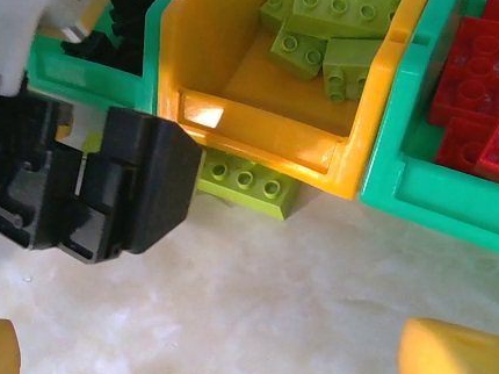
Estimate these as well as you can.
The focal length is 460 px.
Determine whether the gripper is lined up with the orange bin at (218, 37) to a tolerance of 14 mm. Yes or no? no
Distance the end effector must still advance to draw level with the orange bin at (218, 37)? Give it in millimetres. Number only. 213
